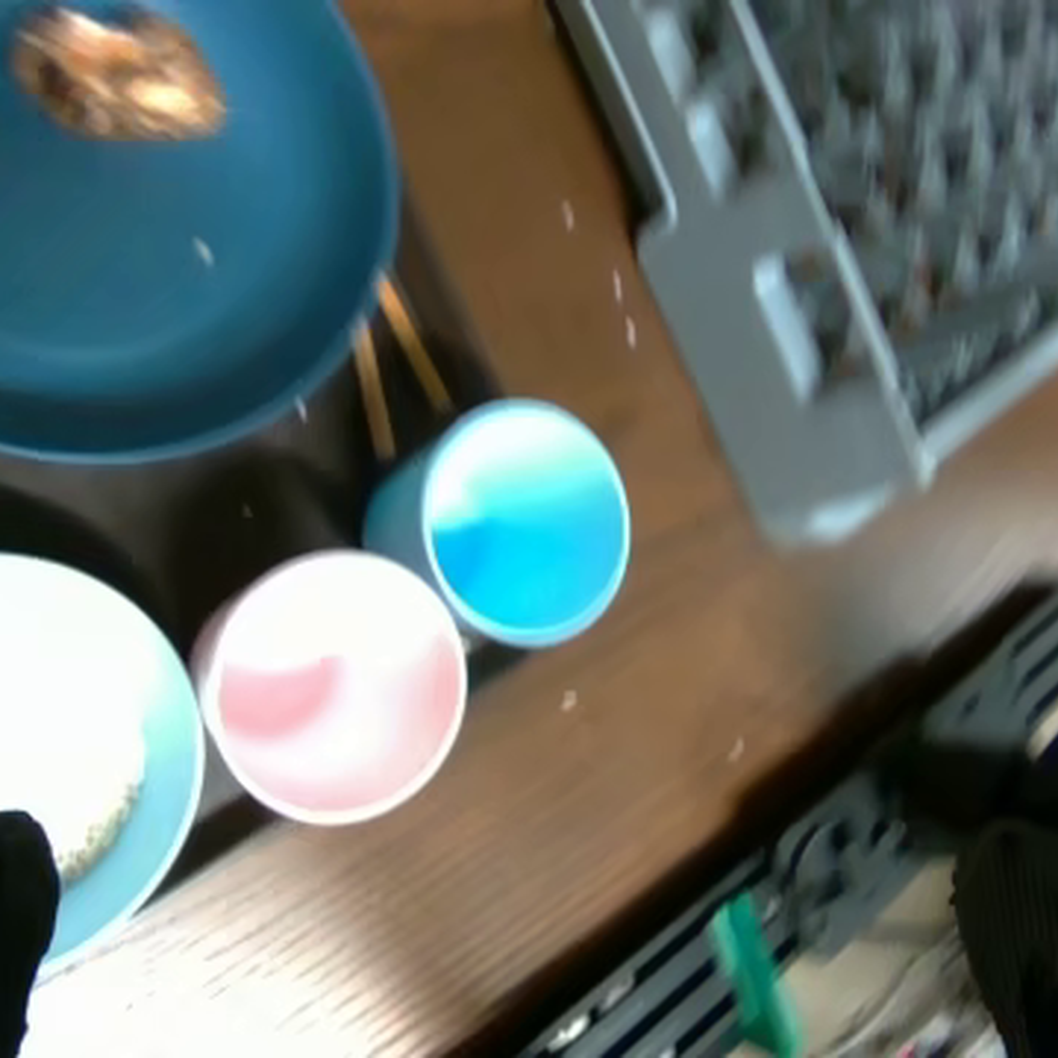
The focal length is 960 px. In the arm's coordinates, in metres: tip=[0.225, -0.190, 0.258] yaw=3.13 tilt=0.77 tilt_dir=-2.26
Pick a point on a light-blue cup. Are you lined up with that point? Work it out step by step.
Light-blue cup: at (498, 512)
Going straight down, the gripper lands at: (114, 711)
Error right in the picture ~ 0.125 m
Error up in the picture ~ 0.070 m
Picture right, in the arm's axes = (cos(yaw), sin(yaw)) = (cos(3.13), sin(3.13)) = (-1.000, 0.012)
Picture up, in the arm's axes = (-sin(yaw), cos(yaw)) = (-0.012, -1.000)
Move = error right * picture right + error up * picture up = 0.125 * (-1.000, 0.012) + 0.070 * (-0.012, -1.000) = (-0.126, -0.069) m
Goal = tip + move = (0.225, -0.190) + (-0.126, -0.069) = (0.099, -0.259) m
Length of the move = sqrt((-0.126)**2 + (-0.069)**2) = 0.144 m
Lined up (within 0.02 m)? 0.144 >= 0.02, so no
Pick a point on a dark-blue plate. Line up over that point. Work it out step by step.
Dark-blue plate: at (74, 295)
Going straight down, the gripper lands at: (114, 711)
Error right in the picture ~ -0.018 m
Error up in the picture ~ 0.139 m
Picture right, in the arm's axes = (cos(yaw), sin(yaw)) = (cos(3.13), sin(3.13)) = (-1.000, 0.012)
Picture up, in the arm's axes = (-sin(yaw), cos(yaw)) = (-0.012, -1.000)
Move = error right * picture right + error up * picture up = -0.018 * (-1.000, 0.012) + 0.139 * (-0.012, -1.000) = (0.016, -0.139) m
Goal = tip + move = (0.225, -0.190) + (0.016, -0.139) = (0.241, -0.329) m
Length of the move = sqrt(0.016**2 + (-0.139)**2) = 0.140 m
Lined up to begin with (within 0.02 m)? 0.140 >= 0.02, so no
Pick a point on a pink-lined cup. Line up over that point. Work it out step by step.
Pink-lined cup: at (327, 665)
Going straight down, the gripper lands at: (114, 711)
Error right in the picture ~ 0.068 m
Error up in the picture ~ 0.015 m
Picture right, in the arm's axes = (cos(yaw), sin(yaw)) = (cos(3.13), sin(3.13)) = (-1.000, 0.012)
Picture up, in the arm's axes = (-sin(yaw), cos(yaw)) = (-0.012, -1.000)
Move = error right * picture right + error up * picture up = 0.068 * (-1.000, 0.012) + 0.015 * (-0.012, -1.000) = (-0.068, -0.014) m
Goal = tip + move = (0.225, -0.190) + (-0.068, -0.014) = (0.157, -0.204) m
Length of the move = sqrt((-0.068)**2 + (-0.014)**2) = 0.069 m
Lined up to begin with (within 0.02 m)? 0.069 >= 0.02, so no
